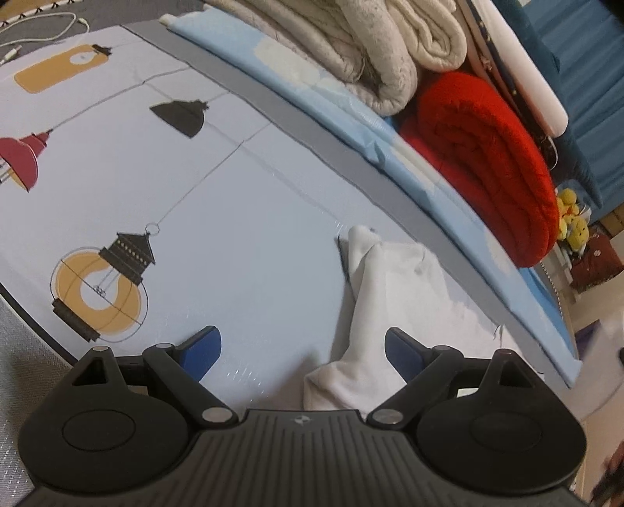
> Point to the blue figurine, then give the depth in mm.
No blue figurine in this image.
> Point to a rolled red blanket, then give the depth in mm.
[488, 155], 496 millimeters
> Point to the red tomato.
Not in view.
